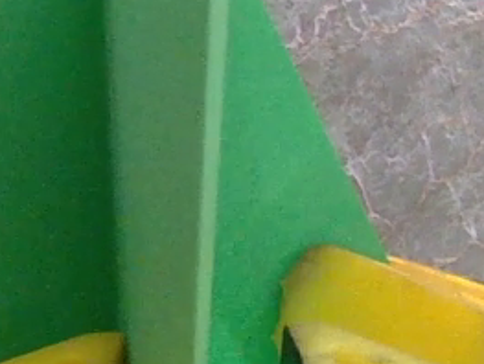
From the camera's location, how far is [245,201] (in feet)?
0.370

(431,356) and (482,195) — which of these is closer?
(431,356)

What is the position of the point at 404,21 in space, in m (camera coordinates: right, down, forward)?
(0.037, -0.037, 0.165)

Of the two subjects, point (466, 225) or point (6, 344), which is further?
point (466, 225)

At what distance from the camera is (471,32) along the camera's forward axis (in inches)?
7.18

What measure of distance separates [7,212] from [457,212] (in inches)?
4.78

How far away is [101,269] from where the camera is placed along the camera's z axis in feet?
0.329

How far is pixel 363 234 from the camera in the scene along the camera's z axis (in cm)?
11.9

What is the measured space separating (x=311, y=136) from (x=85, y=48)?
3.9 cm

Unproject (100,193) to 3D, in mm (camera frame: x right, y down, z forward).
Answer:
(-20, 2, 100)

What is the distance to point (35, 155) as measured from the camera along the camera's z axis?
96 millimetres

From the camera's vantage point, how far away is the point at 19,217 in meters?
0.096

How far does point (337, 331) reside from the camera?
0.297 feet

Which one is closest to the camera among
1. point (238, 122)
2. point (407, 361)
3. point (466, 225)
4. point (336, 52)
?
point (407, 361)

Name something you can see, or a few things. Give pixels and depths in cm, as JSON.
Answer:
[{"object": "paper plane", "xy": [39, 168], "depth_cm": 9.7}]

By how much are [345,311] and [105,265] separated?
0.115ft

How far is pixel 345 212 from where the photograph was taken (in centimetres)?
11.8
